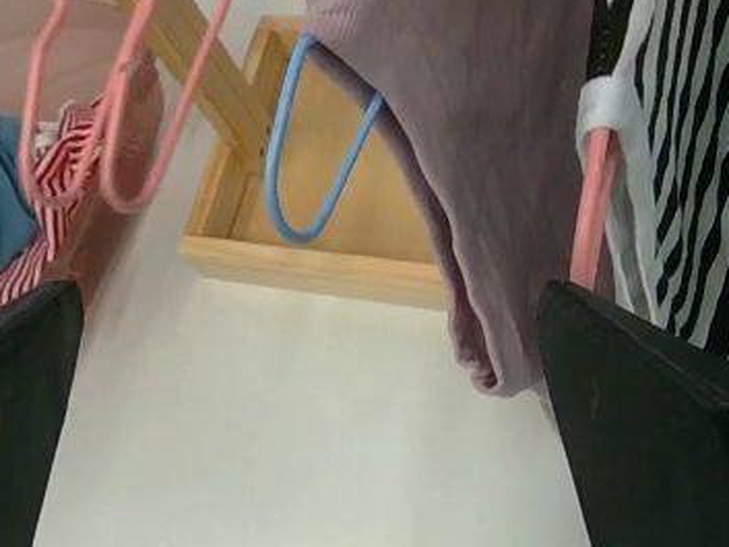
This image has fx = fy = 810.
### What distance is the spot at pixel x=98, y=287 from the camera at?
Its depth is about 68.3 cm.

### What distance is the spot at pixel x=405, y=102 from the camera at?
Its depth is about 25.2 cm.

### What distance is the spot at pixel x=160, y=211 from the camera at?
Its depth is about 70.7 cm.

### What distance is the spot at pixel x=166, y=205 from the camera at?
Its depth is about 70.8 cm.

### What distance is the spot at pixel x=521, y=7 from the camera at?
Its depth is about 35.1 cm.

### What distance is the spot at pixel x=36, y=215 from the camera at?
Its depth is about 64.0 cm.

